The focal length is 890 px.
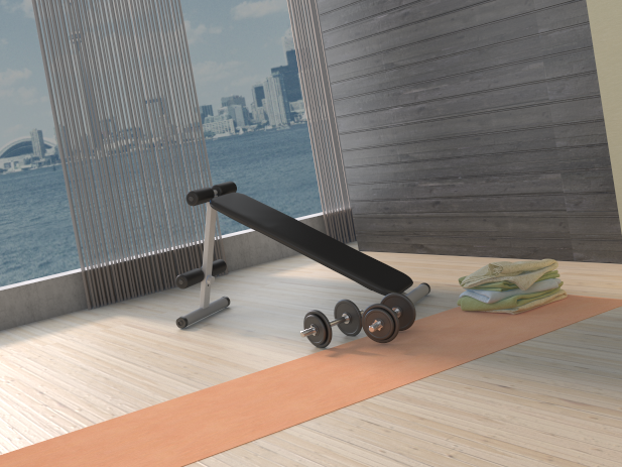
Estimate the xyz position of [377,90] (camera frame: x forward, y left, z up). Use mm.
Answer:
(6159, -456, 985)

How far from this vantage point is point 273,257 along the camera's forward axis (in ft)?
22.8

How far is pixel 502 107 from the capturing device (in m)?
5.26

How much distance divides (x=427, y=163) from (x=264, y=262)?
1659mm

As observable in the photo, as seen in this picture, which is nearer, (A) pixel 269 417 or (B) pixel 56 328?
(A) pixel 269 417

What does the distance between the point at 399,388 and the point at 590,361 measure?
67 cm

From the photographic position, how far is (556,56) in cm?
487

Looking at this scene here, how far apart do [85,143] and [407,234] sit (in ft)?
7.56

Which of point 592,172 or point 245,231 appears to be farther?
point 245,231

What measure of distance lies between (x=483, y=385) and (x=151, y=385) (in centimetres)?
145

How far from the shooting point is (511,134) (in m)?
5.25

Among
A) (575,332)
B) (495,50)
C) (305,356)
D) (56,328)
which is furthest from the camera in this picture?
(56,328)

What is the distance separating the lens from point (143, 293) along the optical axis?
627 centimetres

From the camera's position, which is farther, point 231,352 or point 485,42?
point 485,42

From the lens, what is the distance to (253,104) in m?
35.4

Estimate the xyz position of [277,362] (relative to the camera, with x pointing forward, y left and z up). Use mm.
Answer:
(3927, 147, -559)

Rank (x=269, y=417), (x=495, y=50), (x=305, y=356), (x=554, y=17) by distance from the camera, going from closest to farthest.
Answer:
(x=269, y=417)
(x=305, y=356)
(x=554, y=17)
(x=495, y=50)

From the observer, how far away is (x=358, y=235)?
6.70 m

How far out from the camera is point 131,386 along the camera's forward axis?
3901 mm

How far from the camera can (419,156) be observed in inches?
234

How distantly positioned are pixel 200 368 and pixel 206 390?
15.2 inches

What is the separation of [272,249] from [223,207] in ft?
7.19

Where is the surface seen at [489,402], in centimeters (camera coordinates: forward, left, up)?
(302, -58, -55)
